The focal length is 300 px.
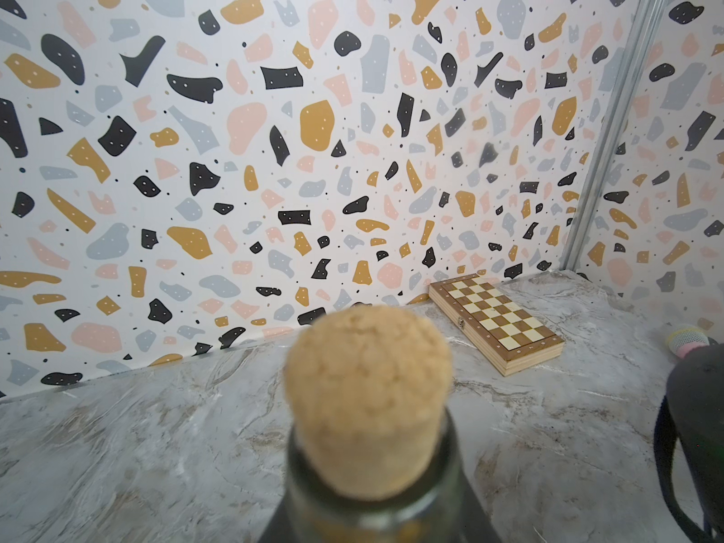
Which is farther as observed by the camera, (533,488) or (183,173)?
(183,173)

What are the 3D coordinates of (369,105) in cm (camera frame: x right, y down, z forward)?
(1.3, -24.4, 48.8)

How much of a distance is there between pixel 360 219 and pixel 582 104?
51.2 centimetres

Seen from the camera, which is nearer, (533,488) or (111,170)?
(533,488)

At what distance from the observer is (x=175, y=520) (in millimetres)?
324

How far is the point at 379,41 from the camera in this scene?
457 mm

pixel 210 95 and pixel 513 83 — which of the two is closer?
pixel 210 95

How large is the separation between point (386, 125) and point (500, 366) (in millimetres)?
411

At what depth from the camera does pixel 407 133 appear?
52.4 centimetres

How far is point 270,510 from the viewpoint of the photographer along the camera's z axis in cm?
32.7

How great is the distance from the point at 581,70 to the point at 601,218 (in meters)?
0.308

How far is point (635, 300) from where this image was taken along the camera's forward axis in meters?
0.645

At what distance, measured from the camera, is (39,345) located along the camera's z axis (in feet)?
1.563

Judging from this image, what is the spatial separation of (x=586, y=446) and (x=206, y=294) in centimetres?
59.7

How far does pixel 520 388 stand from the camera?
44.4 centimetres

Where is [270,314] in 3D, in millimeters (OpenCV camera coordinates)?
(-170, 77, 582)

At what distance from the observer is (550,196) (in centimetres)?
68.0
